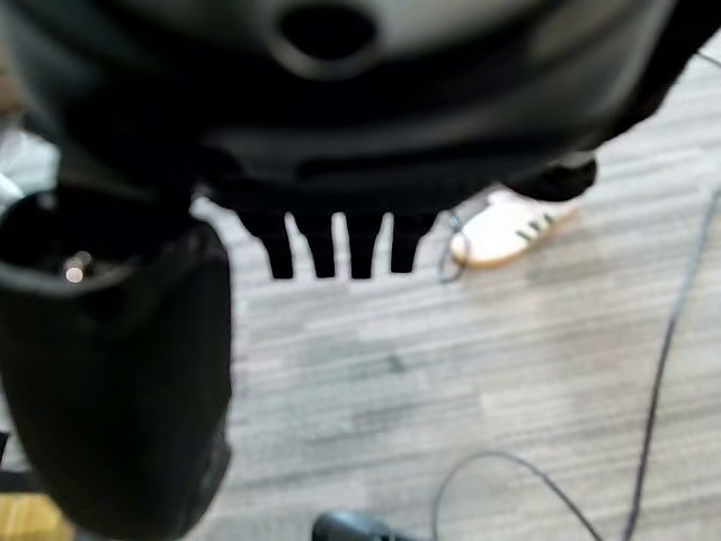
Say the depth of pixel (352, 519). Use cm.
46.1 cm
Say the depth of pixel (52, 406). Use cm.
6.4 cm
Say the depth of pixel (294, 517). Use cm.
48.1 cm
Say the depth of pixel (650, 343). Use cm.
50.0 cm
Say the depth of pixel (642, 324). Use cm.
51.4 cm
